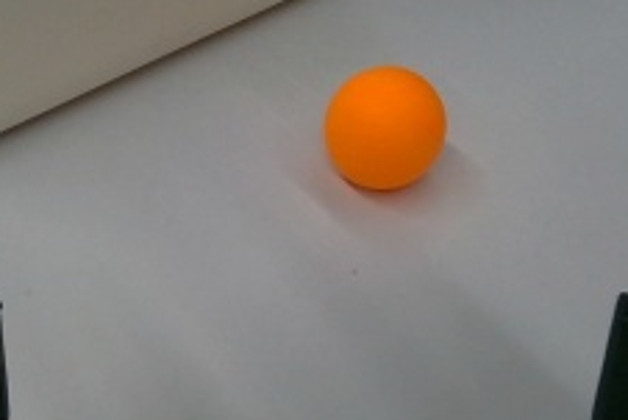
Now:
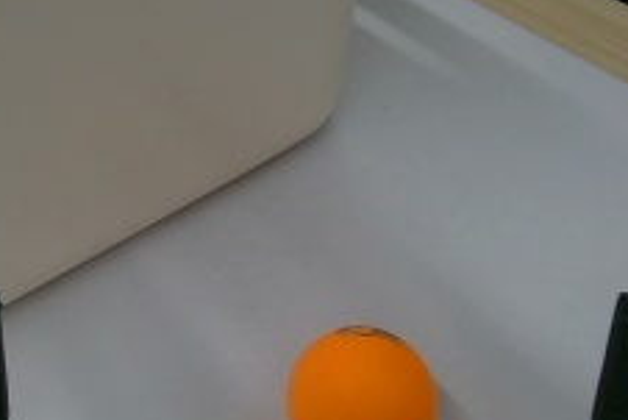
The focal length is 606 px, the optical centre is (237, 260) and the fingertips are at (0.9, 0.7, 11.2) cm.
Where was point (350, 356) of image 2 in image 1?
[382, 83]
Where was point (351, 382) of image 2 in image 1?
[384, 99]
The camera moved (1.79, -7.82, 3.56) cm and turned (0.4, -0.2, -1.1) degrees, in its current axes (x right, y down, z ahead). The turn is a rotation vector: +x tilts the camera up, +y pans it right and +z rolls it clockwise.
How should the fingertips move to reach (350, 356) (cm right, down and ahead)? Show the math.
Match in image 1: (382, 83)
Lens distortion: small
With the camera's turn undone = (382, 83) rotated by (-0.4, 0.2, 1.1) degrees = (387, 90)
Disparity in y = 90 - 356 = -266 px
Pixels from centre = 90 - 260 = -170 px
Depth = (focal length * move down - pixels from centre * move ahead) / disparity = (606 * (-7.82) - (-170) * 3.56) / (-266) = (-4738.92 - (-605.2)) / (-266) = -4133.72 / (-266) = 15.5 cm
Right of the camera = (x - centre x) * depth / focal length = (350 - 237) * 15.5 / 606 = 2.9 cm
Down from the camera = (y - centre y) * depth / focal length = (356 - 260) * 15.5 / 606 = 2.5 cm
From the fingertips = (right, down, depth) - fingertips = (2.9, 2.5, 15.5) - (0.9, 0.7, 11.2) = (2.0, 1.8, 4.3) cm
Between the fingers? no
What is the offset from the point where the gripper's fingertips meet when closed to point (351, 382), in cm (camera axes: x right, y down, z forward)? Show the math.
Match in image 1: (384, 99)
Lens distortion: small
With the camera's turn undone = (384, 99) rotated by (-0.4, 0.2, 1.1) degrees = (389, 106)
Disparity in y = 106 - 382 = -276 px
Pixels from centre = 106 - 260 = -154 px
Depth = (focal length * move down - pixels from centre * move ahead) / disparity = (606 * (-7.82) - (-154) * 3.56) / (-276) = (-4738.92 - (-548.24)) / (-276) = -4190.68 / (-276) = 15.2 cm
Right of the camera = (x - centre x) * depth / focal length = (351 - 237) * 15.2 / 606 = 2.9 cm
Down from the camera = (y - centre y) * depth / focal length = (382 - 260) * 15.2 / 606 = 3.1 cm
From the fingertips = (right, down, depth) - fingertips = (2.9, 3.1, 15.2) - (0.9, 0.7, 11.2) = (2.0, 2.4, 4.0) cm
Between the fingers? no
